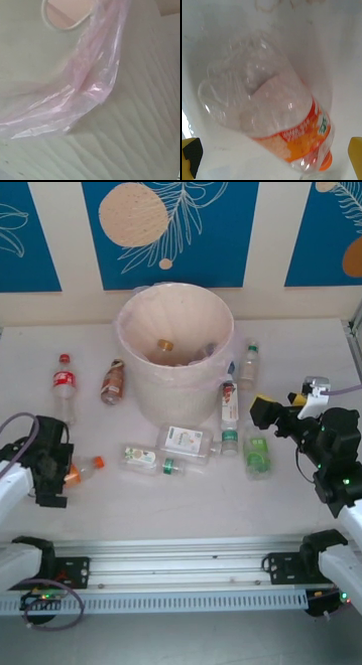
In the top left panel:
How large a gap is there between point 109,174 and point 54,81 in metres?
0.12

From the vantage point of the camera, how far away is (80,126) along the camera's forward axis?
255 millimetres

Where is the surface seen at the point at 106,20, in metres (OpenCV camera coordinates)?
(0.011, -0.047, 0.220)

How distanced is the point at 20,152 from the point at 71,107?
0.235 feet

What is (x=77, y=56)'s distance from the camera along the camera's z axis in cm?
22.1

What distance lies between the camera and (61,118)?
23.6 centimetres

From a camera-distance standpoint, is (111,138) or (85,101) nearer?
(85,101)

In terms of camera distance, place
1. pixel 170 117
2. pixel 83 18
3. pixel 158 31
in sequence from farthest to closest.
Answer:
pixel 170 117, pixel 158 31, pixel 83 18

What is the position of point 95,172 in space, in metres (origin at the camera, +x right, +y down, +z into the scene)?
(0.006, 0.071, 0.297)

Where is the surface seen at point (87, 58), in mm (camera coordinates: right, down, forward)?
(-2, -21, 224)

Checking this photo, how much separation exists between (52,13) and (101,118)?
0.09m

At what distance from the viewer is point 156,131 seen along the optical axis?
0.997ft

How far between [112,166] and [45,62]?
0.420 ft

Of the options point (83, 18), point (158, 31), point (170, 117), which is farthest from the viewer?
point (170, 117)

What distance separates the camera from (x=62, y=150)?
271 mm

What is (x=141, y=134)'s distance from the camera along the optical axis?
293mm

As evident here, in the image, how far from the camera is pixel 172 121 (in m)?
0.32

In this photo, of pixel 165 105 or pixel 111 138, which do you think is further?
pixel 165 105

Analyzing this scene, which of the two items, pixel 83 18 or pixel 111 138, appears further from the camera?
pixel 111 138

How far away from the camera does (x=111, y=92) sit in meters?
0.25

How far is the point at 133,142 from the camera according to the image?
29.2 cm

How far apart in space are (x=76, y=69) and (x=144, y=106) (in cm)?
8.5
